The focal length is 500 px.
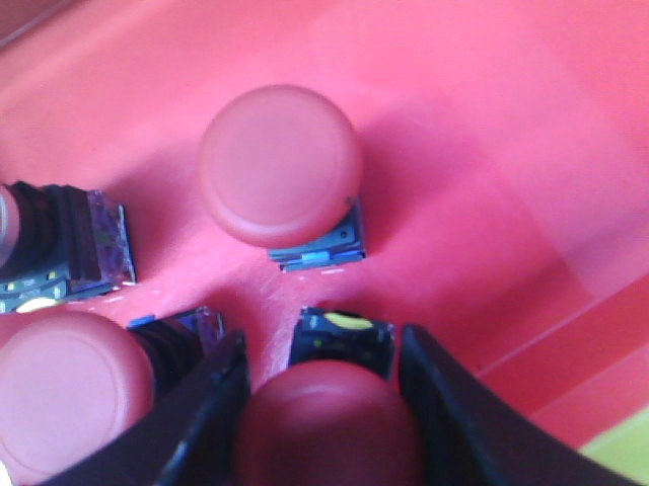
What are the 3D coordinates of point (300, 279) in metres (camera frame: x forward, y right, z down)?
(0.183, -0.008, 0.018)

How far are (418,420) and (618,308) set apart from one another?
0.10 meters

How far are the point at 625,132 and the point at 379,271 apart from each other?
99 millimetres

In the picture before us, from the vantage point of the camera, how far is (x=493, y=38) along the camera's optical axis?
0.19 metres

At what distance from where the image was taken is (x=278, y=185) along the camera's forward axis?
0.366ft

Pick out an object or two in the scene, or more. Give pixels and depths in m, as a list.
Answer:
- red tray (487, 122): 0.184 m
- yellow tray (613, 450): 0.162 m

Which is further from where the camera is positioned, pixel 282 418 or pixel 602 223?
pixel 602 223

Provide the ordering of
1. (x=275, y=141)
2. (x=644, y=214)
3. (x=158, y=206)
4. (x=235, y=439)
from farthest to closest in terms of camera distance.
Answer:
(x=158, y=206), (x=644, y=214), (x=275, y=141), (x=235, y=439)

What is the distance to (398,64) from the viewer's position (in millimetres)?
192

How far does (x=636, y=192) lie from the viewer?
173mm

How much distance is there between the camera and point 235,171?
0.11 meters

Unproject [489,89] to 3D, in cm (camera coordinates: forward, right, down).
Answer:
(18.6, 6.2, -5.2)

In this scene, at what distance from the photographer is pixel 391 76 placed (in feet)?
0.63

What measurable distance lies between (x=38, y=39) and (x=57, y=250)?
0.11 metres

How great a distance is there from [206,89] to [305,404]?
14.7 cm

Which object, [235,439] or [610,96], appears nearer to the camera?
[235,439]

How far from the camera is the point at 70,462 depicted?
0.11 metres

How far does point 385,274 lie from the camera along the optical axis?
0.590 ft
